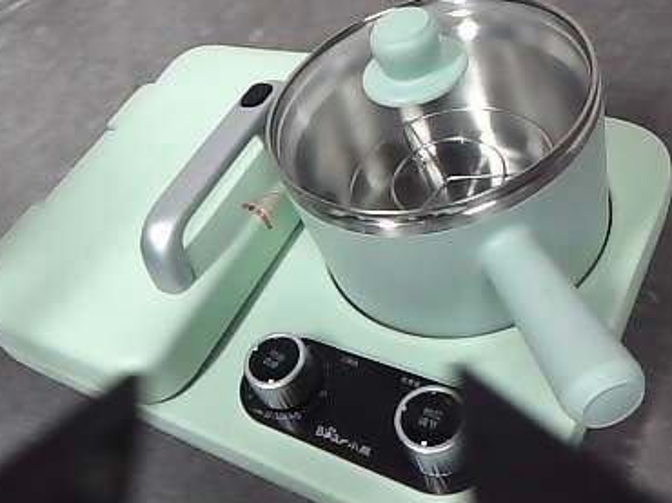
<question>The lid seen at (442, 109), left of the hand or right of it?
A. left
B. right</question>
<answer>B.</answer>
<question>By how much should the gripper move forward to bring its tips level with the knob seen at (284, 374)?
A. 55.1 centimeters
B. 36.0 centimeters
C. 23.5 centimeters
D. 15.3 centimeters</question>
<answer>C.</answer>
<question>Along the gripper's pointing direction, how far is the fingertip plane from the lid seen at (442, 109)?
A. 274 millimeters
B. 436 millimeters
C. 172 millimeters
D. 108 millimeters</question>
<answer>A.</answer>
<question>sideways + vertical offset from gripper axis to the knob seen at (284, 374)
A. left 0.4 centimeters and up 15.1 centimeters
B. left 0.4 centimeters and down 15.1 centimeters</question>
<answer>B.</answer>
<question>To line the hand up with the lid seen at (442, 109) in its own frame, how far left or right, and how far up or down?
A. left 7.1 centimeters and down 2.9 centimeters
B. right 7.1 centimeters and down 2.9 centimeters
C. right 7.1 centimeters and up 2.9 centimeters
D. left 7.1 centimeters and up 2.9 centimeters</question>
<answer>B.</answer>
